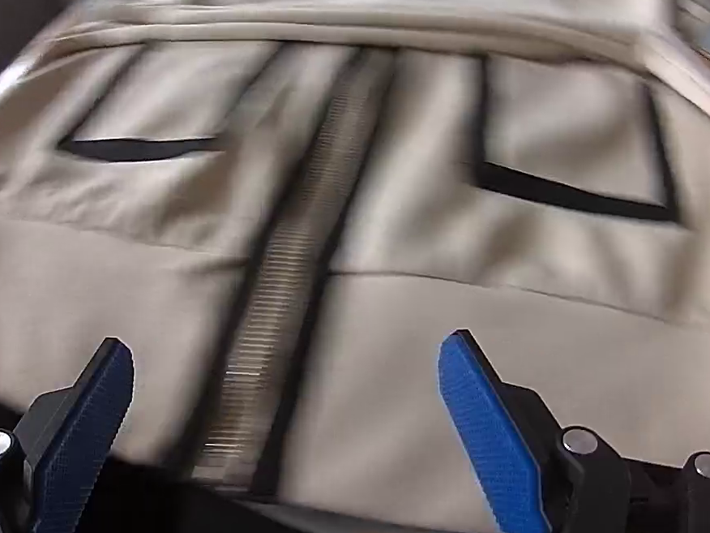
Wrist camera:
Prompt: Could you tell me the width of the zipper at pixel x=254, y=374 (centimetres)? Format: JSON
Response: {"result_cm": 2.4}

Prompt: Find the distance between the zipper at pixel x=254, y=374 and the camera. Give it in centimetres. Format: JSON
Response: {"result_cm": 17.1}

